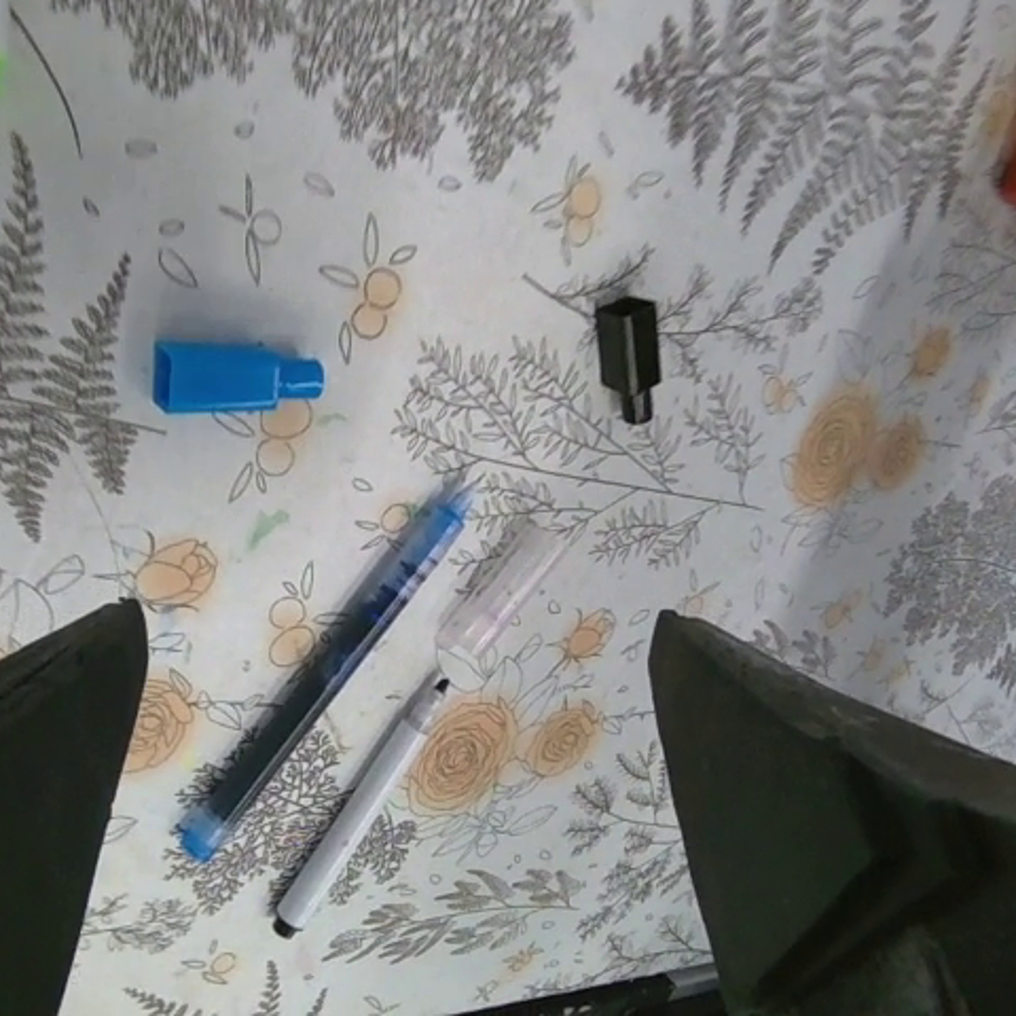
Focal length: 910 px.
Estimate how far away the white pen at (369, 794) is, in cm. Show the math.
True size: about 8.9 cm
Edges: (280, 935), (444, 678)
Size in pixels = sqrt((444 - 280)^2 + (935 - 678)^2) = 305 px
Depth = focal length * true size / size in pixels = 910 * 8.9 / 305 = 26.6 cm
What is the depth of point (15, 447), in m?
0.18
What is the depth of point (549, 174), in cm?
22.2
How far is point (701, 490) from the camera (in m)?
0.29
